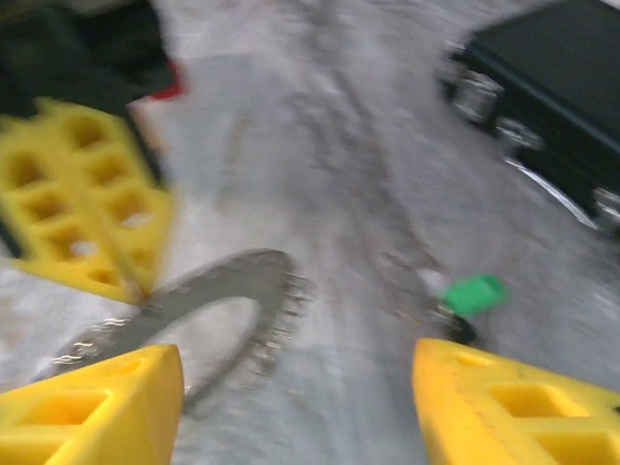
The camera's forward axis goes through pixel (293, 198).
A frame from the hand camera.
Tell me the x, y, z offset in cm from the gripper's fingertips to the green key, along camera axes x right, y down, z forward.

(12.4, 3.2, 20.7)

